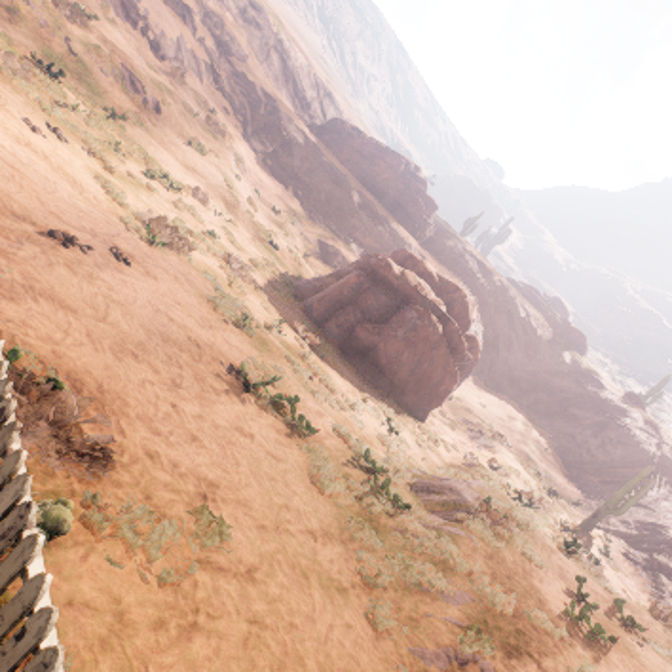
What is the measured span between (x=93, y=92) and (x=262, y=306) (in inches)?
506

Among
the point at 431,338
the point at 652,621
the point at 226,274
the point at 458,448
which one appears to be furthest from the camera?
the point at 458,448

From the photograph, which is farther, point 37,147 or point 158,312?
point 37,147

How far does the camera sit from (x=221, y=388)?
33.9 feet

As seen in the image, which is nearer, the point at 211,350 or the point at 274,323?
the point at 211,350

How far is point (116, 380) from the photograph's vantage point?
25.8 feet

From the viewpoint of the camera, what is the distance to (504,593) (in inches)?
387

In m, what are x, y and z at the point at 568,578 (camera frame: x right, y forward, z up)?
(5.51, 13.56, -5.74)

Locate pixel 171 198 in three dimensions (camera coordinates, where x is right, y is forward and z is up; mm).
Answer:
(-5509, 21829, 4637)

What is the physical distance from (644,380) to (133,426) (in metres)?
75.0

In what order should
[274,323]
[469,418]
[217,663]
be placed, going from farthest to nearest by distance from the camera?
[469,418] → [274,323] → [217,663]

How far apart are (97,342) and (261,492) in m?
2.94

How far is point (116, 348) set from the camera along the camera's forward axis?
864cm

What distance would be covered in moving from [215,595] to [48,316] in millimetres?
4165

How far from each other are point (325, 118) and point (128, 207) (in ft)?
161

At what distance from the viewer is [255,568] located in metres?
6.79

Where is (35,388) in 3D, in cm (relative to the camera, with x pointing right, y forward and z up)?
(-276, 593, -51)

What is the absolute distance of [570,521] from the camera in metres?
29.8

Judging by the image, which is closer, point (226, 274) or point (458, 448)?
point (226, 274)

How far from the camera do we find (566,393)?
5202 centimetres

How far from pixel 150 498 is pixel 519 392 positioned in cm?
4860

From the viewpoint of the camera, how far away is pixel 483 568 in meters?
10.4

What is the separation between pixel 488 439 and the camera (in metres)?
31.6
